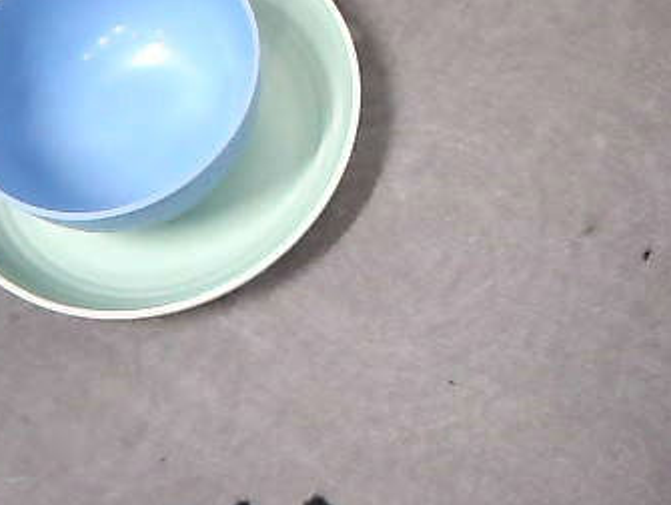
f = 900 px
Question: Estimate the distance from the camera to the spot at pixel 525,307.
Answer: 38.1 cm

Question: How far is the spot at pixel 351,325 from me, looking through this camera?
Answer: 38.6 cm

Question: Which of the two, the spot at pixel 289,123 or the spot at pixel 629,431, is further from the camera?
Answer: the spot at pixel 289,123

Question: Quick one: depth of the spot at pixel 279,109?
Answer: 41.9 cm

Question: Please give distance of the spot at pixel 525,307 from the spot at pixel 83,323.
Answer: 19.4 cm

